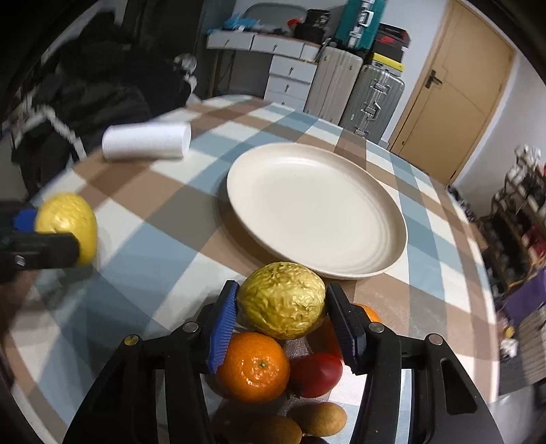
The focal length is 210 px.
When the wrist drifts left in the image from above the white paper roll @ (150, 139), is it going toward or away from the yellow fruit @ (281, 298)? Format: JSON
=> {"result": "away from"}
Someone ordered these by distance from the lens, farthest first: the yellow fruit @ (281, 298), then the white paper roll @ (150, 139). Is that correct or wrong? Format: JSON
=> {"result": "wrong"}
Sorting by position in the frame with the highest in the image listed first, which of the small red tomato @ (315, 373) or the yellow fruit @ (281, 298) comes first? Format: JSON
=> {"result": "the yellow fruit"}
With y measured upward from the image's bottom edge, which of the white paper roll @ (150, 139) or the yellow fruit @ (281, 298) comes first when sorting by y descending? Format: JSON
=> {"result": "the white paper roll"}
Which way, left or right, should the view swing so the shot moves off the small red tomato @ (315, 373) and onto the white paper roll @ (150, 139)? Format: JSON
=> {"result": "left"}
